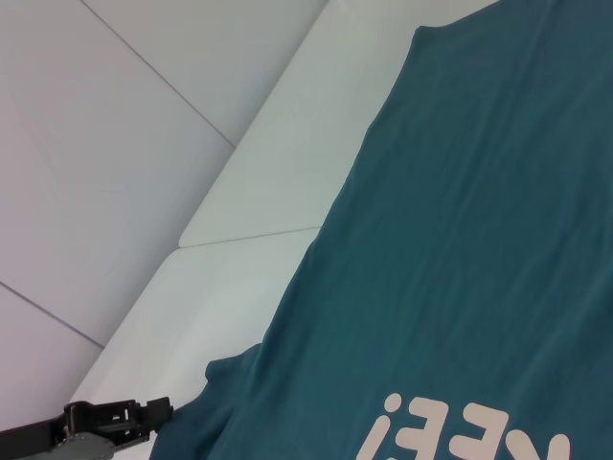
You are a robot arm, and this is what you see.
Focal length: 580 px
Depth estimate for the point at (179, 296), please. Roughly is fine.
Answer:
About 73 cm.
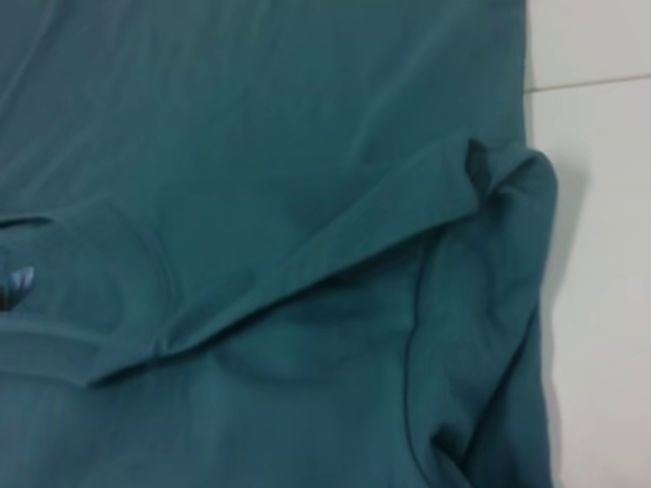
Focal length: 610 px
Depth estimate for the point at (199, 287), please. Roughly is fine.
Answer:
About 29 cm.
